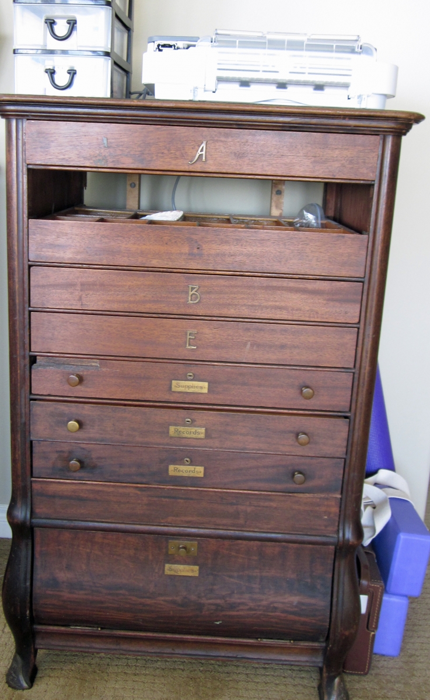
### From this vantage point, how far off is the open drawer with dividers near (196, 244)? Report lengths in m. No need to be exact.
1.71 m

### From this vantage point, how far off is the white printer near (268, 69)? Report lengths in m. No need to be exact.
1.69 m

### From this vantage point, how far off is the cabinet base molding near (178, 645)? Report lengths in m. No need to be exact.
1.91 m

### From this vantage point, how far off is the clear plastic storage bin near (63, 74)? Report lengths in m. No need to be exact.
1.74 m

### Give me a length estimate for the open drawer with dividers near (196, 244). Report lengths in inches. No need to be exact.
24 in

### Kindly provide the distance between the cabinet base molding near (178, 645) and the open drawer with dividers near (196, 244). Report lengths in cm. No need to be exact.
80 cm

